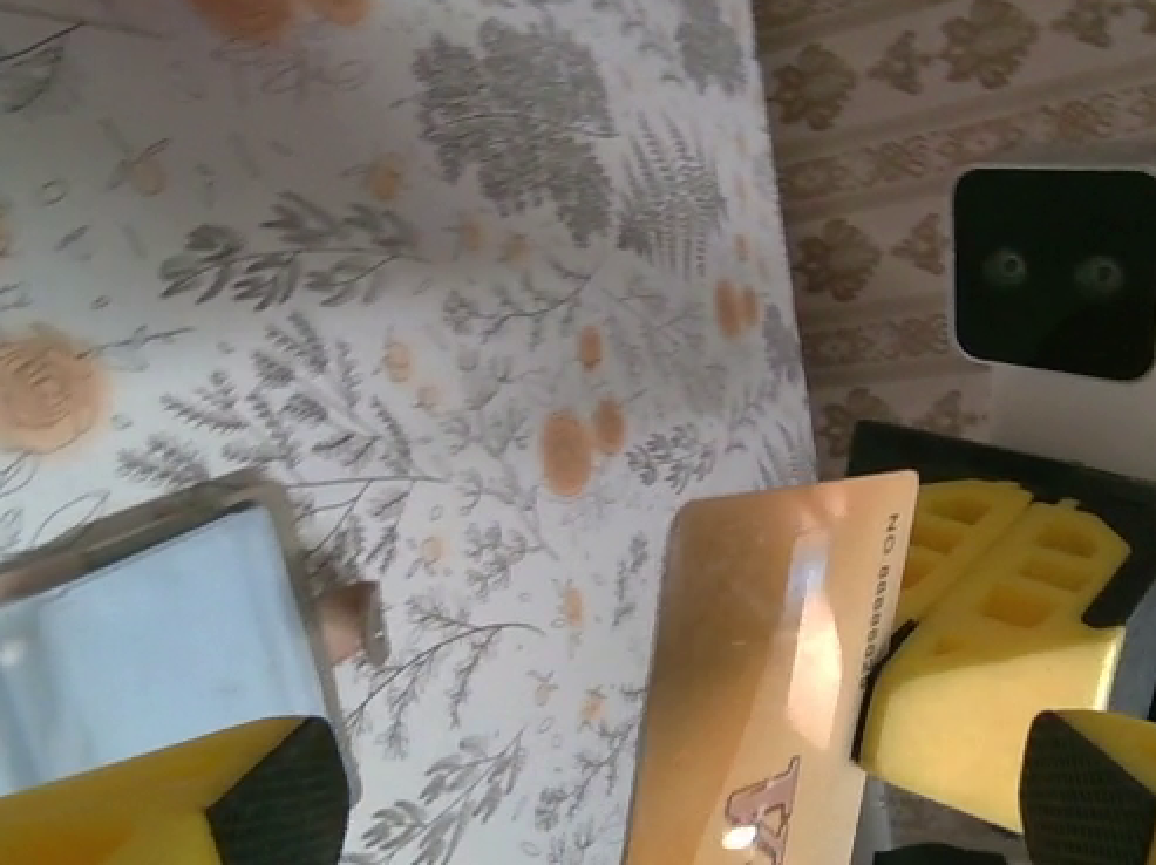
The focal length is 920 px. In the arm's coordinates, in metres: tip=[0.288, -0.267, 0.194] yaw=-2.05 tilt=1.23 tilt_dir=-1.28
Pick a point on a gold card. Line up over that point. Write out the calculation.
Gold card: at (763, 748)
Going straight down, the gripper lands at: (661, 754)
Gap right in the image ~ 0.019 m
Gap up in the image ~ -0.001 m
Image right, in the arm's axes = (cos(yaw), sin(yaw)) = (cos(-2.05), sin(-2.05)) = (-0.461, -0.887)
Image up, in the arm's axes = (-sin(yaw), cos(yaw)) = (0.887, -0.461)
Move = gap right * image right + gap up * image up = 0.019 * (-0.461, -0.887) + (-0.001) * (0.887, -0.461) = (-0.010, -0.016) m
Goal = tip + move = (0.288, -0.267) + (-0.010, -0.016) = (0.278, -0.283) m
Distance to move = sqrt((-0.010)**2 + (-0.016)**2) = 0.019 m
Lined up already (within 0.02 m)? 0.019 < 0.02, so yes
